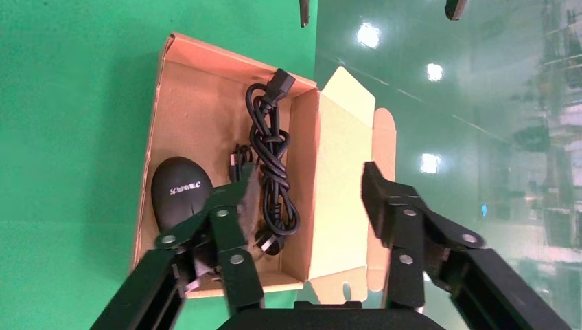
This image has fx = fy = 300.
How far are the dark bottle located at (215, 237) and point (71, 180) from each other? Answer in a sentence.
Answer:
There isn't a dark bottle in this view.
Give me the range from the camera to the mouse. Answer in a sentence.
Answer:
Looking through the camera, the mouse is about 11.1in away.
